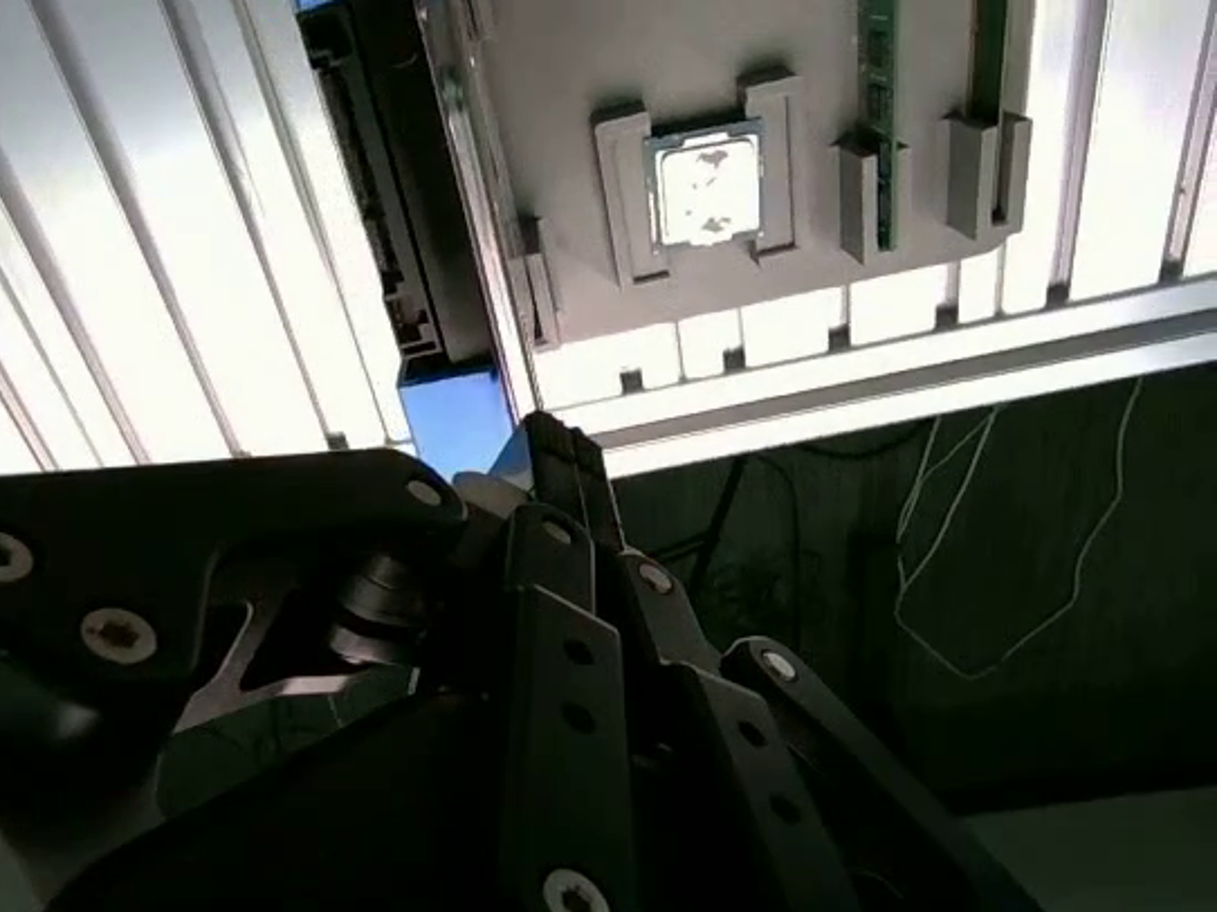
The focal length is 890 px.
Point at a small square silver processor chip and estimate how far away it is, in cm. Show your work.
Location: (706, 174)
Edge pixels: (701, 130), (711, 242)
Size in pixels = sqrt((711 - 701)^2 + (242 - 130)^2) = 112 px
Actual size ≈ 3.5 cm
Distance from the camera = focal length * actual size / size in pixels = 890 * 3.5 / 112 = 27.8 cm
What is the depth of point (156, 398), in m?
0.349
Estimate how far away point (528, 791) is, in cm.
7.2
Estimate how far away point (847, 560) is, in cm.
143.4
